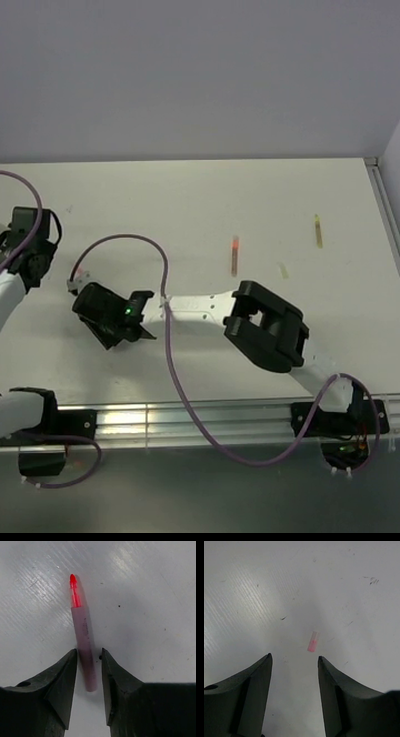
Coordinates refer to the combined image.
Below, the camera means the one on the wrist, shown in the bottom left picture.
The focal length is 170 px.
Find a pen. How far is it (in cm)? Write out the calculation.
Position in the image: (82, 629)
Endpoints: (72, 574), (91, 691)
Size in pixels = √((91 - 72)² + (691 - 574)²) = 119 px
Actual size ≈ 10.4 cm
Distance = focal length · actual size / size in pixels = 170 · 10.4 / 119 = 14.9 cm
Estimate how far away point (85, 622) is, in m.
0.140
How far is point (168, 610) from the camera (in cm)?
13.7
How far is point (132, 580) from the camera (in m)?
0.134
